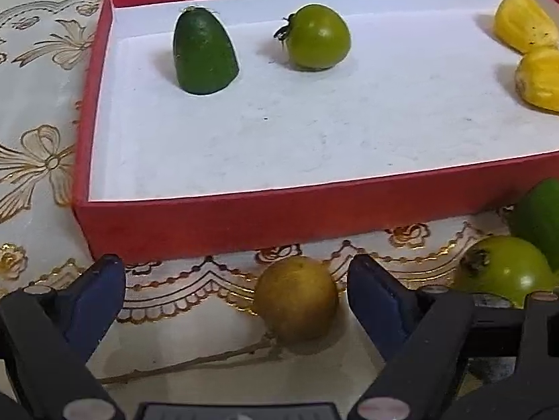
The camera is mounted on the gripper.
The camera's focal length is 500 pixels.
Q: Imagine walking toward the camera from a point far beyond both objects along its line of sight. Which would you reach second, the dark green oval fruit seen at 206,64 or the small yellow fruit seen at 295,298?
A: the small yellow fruit
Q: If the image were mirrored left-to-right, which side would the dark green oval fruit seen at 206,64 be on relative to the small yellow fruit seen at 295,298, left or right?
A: right
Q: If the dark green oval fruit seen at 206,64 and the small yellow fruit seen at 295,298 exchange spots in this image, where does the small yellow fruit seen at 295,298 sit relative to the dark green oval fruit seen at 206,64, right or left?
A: left
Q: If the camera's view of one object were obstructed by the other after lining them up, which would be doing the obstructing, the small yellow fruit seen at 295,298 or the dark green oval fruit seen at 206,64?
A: the small yellow fruit
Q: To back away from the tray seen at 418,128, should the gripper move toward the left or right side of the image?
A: left
